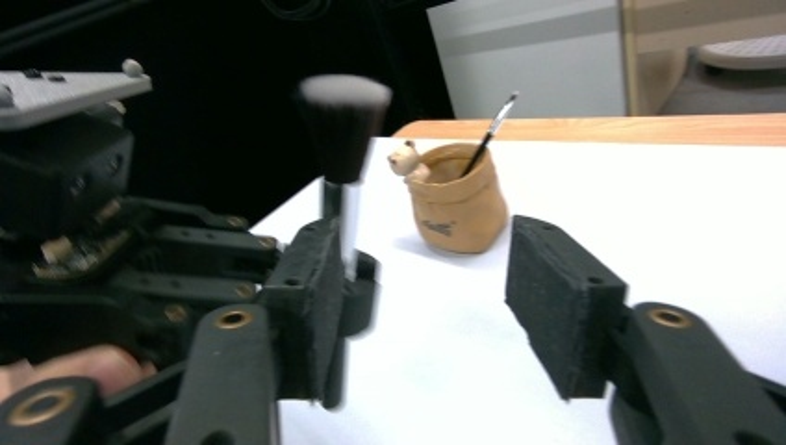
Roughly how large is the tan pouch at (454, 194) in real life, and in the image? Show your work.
Real size ≈ 10.3 cm
Endpoints: (439, 146), (473, 252)
Size in pixels = √((473 - 439)² + (252 - 146)²) = 111 px
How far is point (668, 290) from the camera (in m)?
0.259
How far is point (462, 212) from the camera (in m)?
0.329
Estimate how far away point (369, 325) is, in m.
0.154
